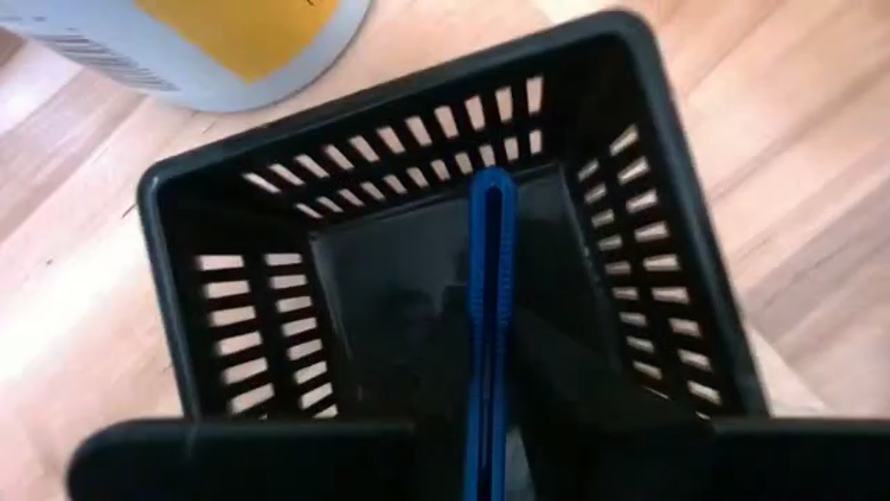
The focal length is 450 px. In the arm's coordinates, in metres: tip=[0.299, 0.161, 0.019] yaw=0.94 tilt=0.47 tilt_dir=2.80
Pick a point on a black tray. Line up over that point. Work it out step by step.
Black tray: pixel (433, 265)
Where the gripper would land: (490, 333)
Gap right in the image ~ -0.019 m
Gap up in the image ~ 0.019 m
Image right, in the arm's axes = (cos(yaw), sin(yaw)) = (cos(0.94), sin(0.94)) = (0.590, 0.808)
Image up, in the arm's axes = (-sin(yaw), cos(yaw)) = (-0.808, 0.590)
Move = gap right * image right + gap up * image up = -0.019 * (0.590, 0.808) + 0.019 * (-0.808, 0.590) = (-0.027, -0.004) m
New position = tip + move = (0.299, 0.161) + (-0.027, -0.004) = (0.272, 0.157) m
Length of the move = sqrt((-0.027)**2 + (-0.004)**2) = 0.027 m
Lined up before moving (within 0.02 m)? 0.027 >= 0.02, so no
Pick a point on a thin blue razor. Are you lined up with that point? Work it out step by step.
Thin blue razor: pixel (490, 313)
Where the gripper would land: (490, 333)
Gap right in the image ~ 0.000 m
Gap up in the image ~ 0.005 m
Image right, in the arm's axes = (cos(yaw), sin(yaw)) = (cos(0.94), sin(0.94)) = (0.590, 0.808)
Image up, in the arm's axes = (-sin(yaw), cos(yaw)) = (-0.808, 0.590)
Move = gap right * image right + gap up * image up = 0.000 * (0.590, 0.808) + 0.005 * (-0.808, 0.590) = (-0.004, 0.003) m
New position = tip + move = (0.299, 0.161) + (-0.004, 0.003) = (0.295, 0.164) m
Length of the move = sqrt((-0.004)**2 + 0.003**2) = 0.005 m
Lined up (within 0.02 m)? 0.005 < 0.02, so yes
